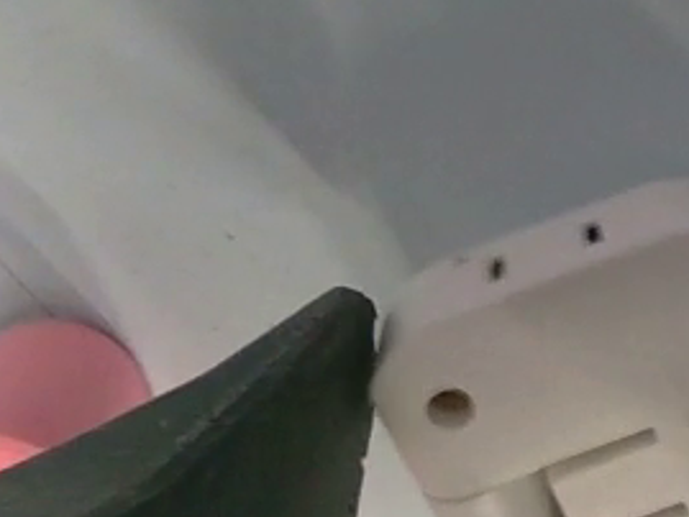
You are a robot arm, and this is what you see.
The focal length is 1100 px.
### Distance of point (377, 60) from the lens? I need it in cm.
~15.0 cm.

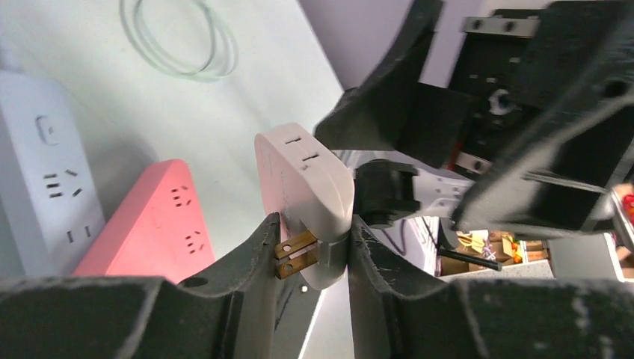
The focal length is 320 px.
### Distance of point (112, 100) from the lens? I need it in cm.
~27.9 cm.

